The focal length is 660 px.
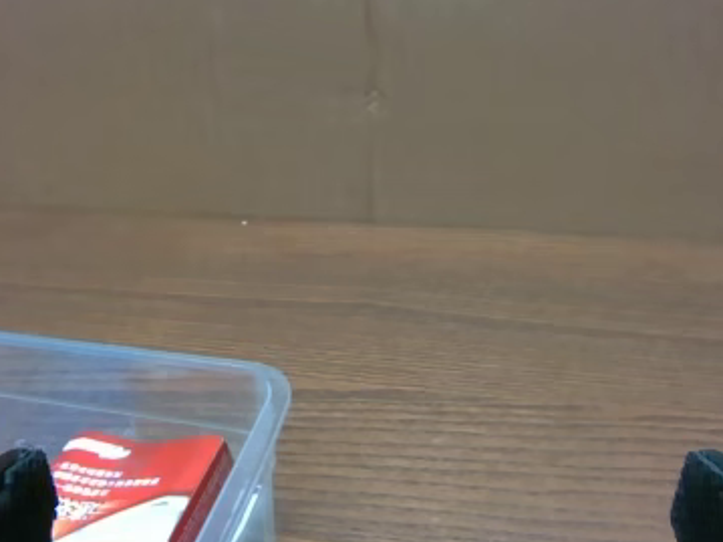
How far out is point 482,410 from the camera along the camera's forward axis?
15.61 inches

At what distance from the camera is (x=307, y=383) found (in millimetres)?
422

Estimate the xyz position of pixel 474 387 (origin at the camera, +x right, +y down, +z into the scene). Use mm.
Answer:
(71, 73, 414)

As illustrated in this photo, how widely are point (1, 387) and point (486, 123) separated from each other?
43.7 centimetres

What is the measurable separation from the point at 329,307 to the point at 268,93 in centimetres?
22.5

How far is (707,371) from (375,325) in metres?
0.222

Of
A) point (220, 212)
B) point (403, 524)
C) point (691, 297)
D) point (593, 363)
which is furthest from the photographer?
point (220, 212)

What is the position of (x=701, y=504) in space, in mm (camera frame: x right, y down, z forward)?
(46, 32, 89)

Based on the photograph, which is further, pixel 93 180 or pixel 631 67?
pixel 93 180

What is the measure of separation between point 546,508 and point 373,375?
0.461ft

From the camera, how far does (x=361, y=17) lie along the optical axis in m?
0.559

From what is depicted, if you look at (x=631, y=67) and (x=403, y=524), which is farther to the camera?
(x=631, y=67)

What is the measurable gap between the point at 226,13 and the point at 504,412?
1.374 ft

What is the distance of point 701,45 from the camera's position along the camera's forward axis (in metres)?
0.525

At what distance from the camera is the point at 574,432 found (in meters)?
0.377

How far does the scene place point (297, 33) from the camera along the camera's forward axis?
1.885 ft

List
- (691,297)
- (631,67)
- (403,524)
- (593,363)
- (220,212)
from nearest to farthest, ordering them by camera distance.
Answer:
(403,524) → (593,363) → (691,297) → (631,67) → (220,212)

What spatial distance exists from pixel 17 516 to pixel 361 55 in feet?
1.766

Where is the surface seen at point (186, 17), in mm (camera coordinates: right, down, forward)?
(-160, -232, 584)

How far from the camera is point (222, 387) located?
0.277 m

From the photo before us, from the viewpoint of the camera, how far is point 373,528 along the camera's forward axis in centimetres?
32.1

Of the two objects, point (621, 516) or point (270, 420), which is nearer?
point (270, 420)

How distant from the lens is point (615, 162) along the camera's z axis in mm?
580
